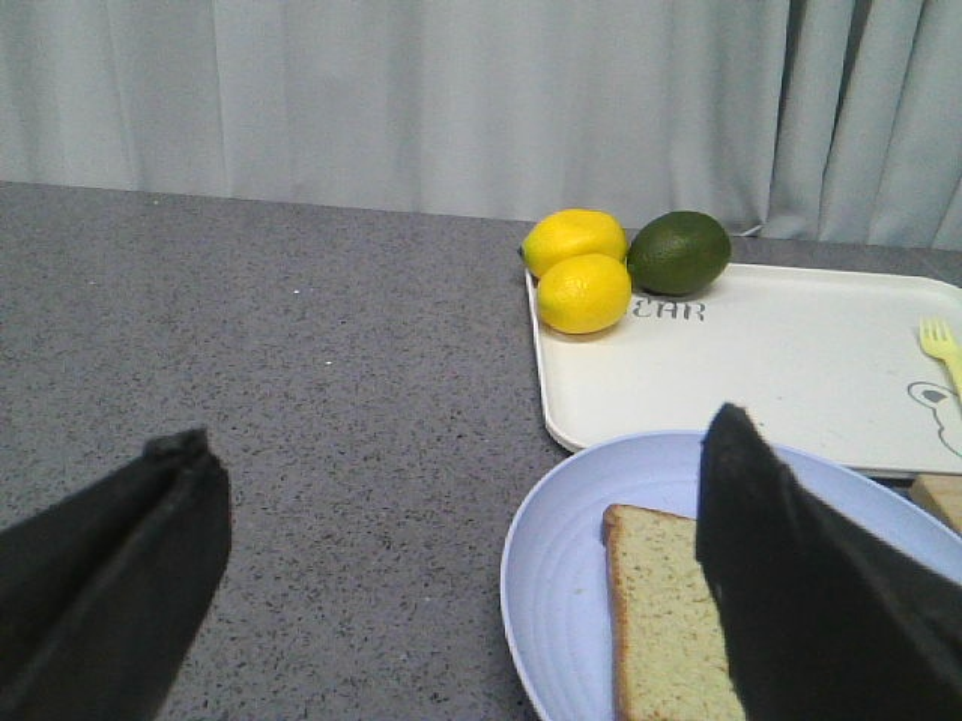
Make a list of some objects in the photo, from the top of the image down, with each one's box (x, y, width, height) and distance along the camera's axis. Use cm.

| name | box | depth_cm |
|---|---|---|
| yellow lemon | [522, 209, 106, 69] | 56.9 |
| yellow lemon | [627, 210, 105, 84] | 57.4 |
| yellow lemon | [537, 254, 94, 79] | 51.7 |
| white cutting board | [528, 264, 434, 214] | 54.1 |
| light blue plate | [501, 431, 461, 290] | 32.0 |
| bread slice | [604, 505, 142, 216] | 28.9 |

